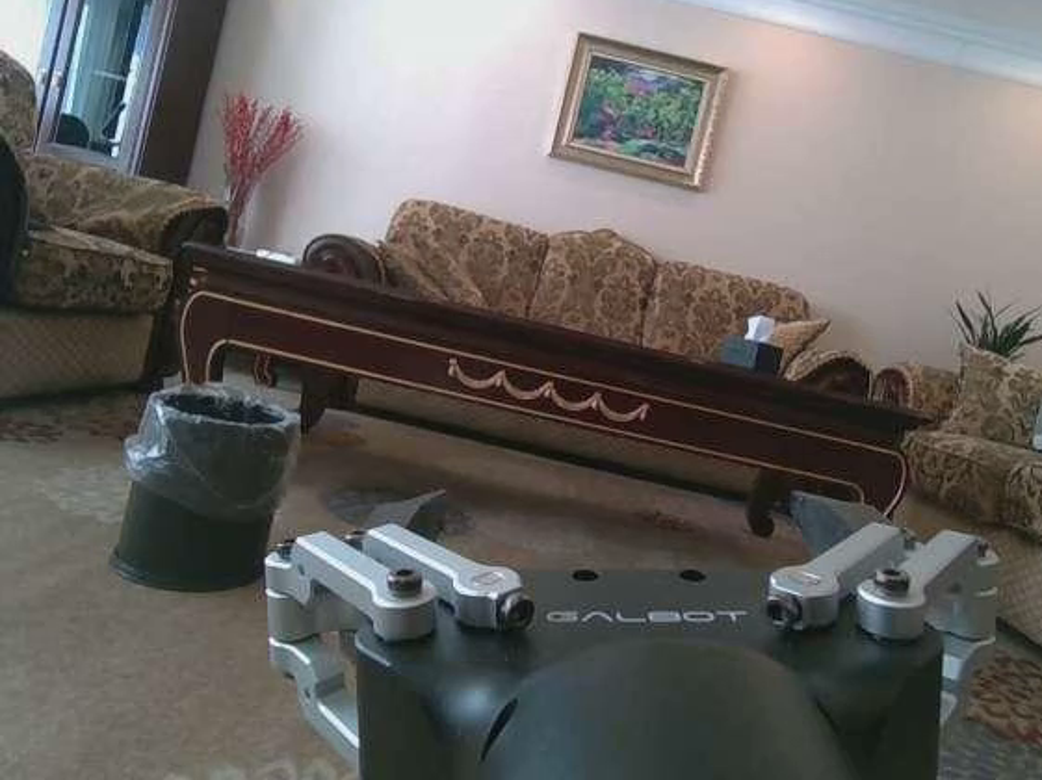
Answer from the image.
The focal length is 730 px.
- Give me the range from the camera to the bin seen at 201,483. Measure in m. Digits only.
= 1.078
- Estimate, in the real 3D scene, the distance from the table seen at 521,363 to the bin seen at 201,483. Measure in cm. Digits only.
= 71.8
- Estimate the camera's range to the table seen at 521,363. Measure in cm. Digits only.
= 163.1
